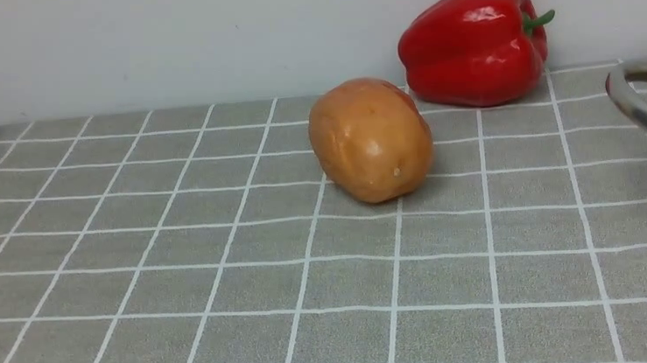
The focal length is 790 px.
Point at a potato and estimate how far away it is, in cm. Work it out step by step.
Pixel: (369, 129)
Opposite edges: (322, 168), (418, 113)
Span in pixels = √((418 − 322)² + (168 − 113)²) = 111 px
Real span ≈ 6.0 cm
Distance from the camera = focal length × real span / span in pixels = 790 × 6.0 / 111 = 42.7 cm
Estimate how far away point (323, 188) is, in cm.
46.3
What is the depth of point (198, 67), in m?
0.57
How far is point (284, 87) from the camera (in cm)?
57.5
